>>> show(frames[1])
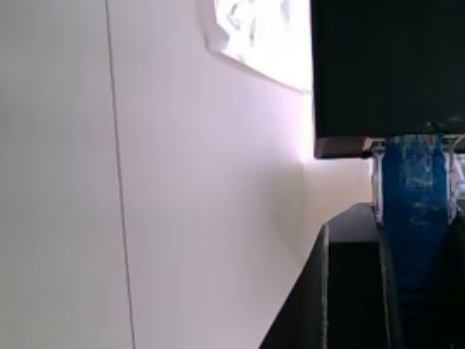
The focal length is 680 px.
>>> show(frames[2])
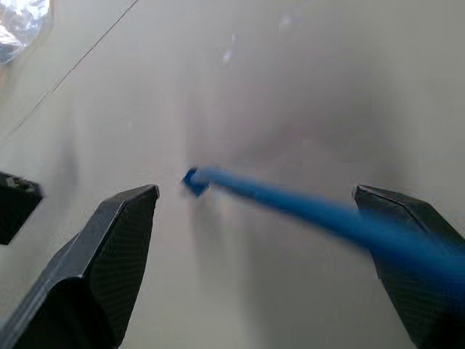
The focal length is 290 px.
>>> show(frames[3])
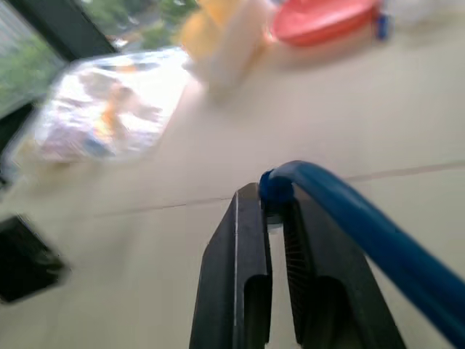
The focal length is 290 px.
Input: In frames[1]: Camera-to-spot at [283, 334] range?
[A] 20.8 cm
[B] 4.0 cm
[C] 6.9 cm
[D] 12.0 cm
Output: C
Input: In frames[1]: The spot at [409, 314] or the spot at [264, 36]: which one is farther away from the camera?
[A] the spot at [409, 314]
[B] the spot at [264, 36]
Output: B
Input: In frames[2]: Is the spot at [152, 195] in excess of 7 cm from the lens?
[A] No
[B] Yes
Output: B
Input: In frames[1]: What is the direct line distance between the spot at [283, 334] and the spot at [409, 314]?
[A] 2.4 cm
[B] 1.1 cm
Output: A
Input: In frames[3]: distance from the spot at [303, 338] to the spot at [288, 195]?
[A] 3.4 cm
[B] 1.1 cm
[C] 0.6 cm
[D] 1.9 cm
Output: A
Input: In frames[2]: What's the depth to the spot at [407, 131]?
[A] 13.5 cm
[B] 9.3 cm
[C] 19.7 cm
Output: B
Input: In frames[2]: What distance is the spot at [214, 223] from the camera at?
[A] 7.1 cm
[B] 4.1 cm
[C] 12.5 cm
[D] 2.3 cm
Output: C
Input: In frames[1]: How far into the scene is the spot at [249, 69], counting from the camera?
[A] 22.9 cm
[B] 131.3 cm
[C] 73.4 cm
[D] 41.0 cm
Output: D
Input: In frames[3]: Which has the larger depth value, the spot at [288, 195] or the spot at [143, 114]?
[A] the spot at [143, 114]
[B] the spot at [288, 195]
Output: A
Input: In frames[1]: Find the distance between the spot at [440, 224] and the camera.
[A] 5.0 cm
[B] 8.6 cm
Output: B
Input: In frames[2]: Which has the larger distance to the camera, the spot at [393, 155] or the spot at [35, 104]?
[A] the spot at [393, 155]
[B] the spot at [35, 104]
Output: B
